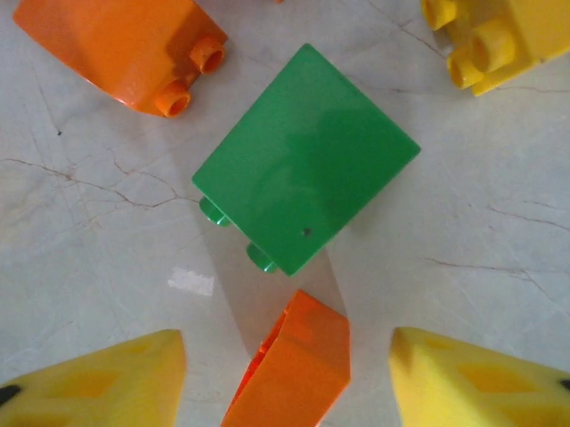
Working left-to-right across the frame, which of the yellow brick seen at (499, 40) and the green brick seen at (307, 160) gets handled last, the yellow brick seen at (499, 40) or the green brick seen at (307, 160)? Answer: the yellow brick
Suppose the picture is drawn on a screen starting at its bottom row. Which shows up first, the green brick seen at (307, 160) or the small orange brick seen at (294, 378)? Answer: the small orange brick
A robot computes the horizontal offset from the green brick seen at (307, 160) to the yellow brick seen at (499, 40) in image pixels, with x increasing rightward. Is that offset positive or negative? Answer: positive
